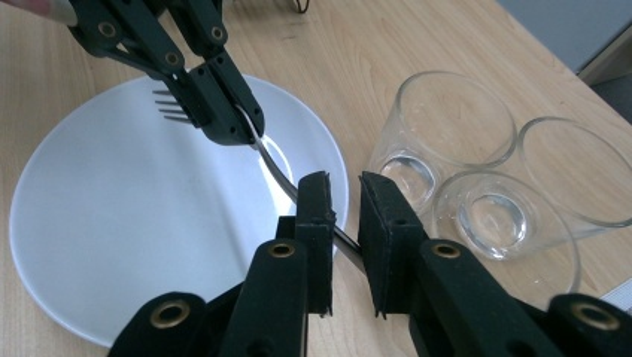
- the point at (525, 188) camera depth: 16.8 centimeters.
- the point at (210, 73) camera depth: 14.1 centimeters.
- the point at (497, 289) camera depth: 5.8 centimeters.
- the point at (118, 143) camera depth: 22.7 centimeters.
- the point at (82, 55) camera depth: 28.1 centimeters.
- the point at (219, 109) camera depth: 14.0 centimeters.
